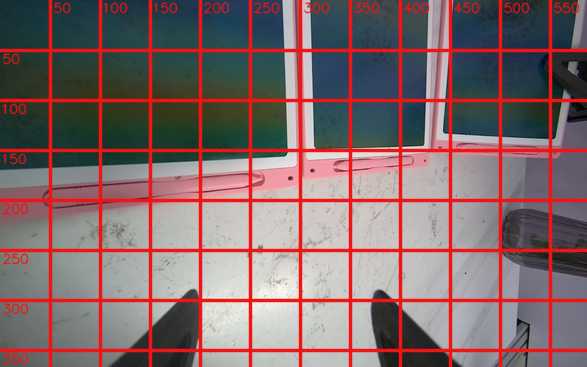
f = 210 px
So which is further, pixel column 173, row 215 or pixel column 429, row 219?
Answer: Pixel column 429, row 219
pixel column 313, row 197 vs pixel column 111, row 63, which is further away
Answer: Pixel column 313, row 197
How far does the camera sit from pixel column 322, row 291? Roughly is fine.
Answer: Approximately 21 cm
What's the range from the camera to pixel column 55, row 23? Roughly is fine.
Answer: Approximately 11 cm
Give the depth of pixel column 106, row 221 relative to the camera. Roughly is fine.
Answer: Approximately 13 cm
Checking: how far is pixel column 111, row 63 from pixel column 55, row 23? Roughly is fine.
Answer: Approximately 3 cm
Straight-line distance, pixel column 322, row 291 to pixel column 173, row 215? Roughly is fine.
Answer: Approximately 15 cm
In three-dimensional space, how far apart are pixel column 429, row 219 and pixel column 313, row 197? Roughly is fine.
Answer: Approximately 20 cm
